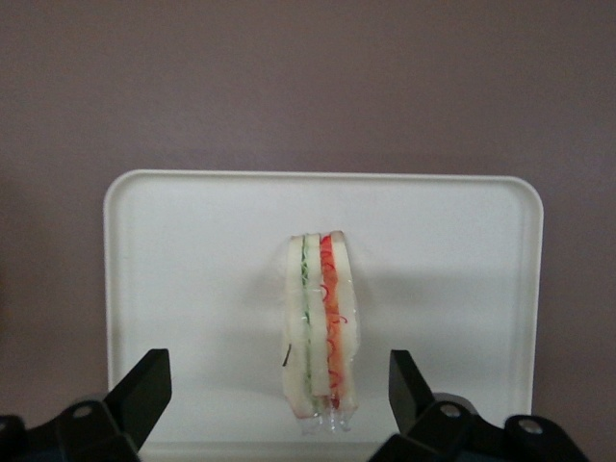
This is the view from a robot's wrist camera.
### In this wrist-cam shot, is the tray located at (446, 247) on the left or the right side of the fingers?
Right

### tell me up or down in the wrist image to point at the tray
Up

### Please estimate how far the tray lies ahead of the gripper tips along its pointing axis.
Approximately 170 millimeters

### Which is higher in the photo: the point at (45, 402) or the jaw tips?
The jaw tips

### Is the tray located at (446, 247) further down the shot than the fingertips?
No

